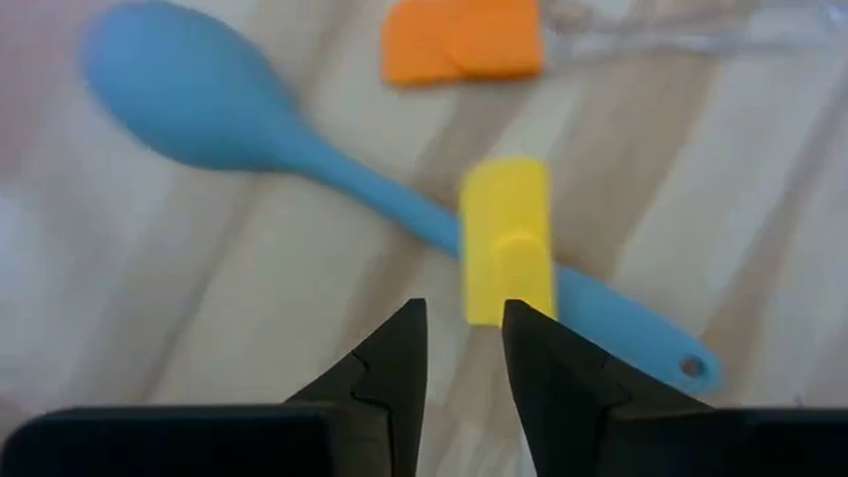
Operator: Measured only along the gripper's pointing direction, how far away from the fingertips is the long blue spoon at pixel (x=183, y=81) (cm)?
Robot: Estimated 7.4 cm.
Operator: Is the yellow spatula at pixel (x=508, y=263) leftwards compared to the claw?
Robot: No
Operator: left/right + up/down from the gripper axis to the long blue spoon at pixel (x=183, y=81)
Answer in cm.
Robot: Move 10.2 cm left and 5.8 cm up.
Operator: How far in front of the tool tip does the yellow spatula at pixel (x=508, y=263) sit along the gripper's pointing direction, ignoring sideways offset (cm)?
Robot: The yellow spatula at pixel (x=508, y=263): 4.1 cm.
